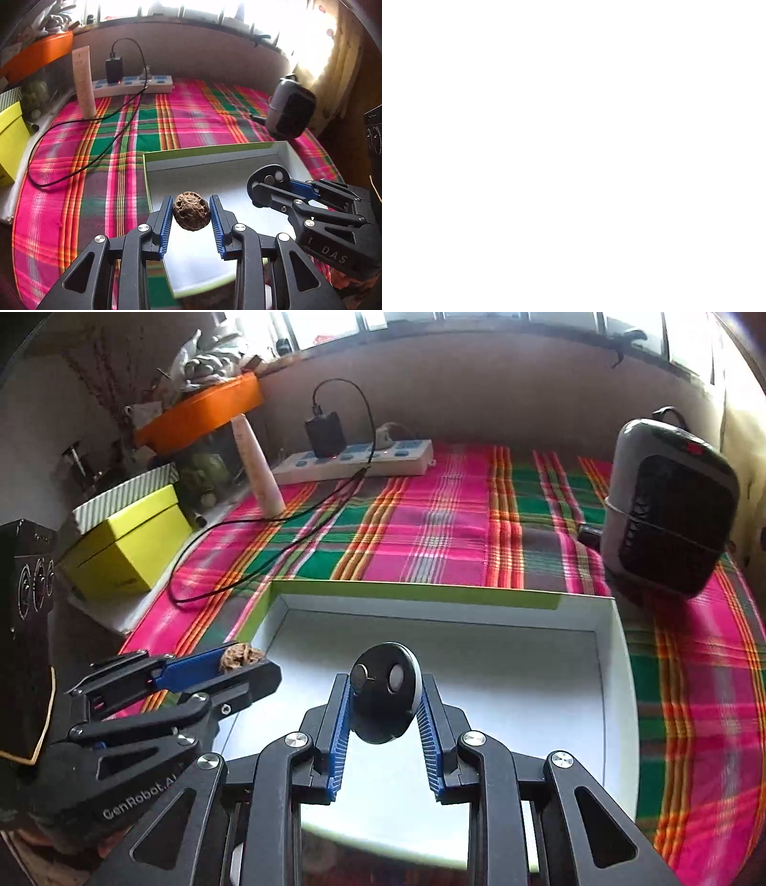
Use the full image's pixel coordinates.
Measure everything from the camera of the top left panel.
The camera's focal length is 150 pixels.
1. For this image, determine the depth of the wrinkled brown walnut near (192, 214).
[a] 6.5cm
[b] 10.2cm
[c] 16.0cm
[b]
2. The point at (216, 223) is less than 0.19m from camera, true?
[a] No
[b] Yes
[b]
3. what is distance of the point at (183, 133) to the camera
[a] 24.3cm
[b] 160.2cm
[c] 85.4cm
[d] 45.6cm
[a]
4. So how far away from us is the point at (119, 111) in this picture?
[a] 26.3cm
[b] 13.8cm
[a]
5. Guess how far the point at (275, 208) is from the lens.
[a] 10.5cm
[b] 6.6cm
[a]
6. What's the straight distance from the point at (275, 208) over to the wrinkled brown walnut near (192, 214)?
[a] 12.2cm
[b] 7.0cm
[b]
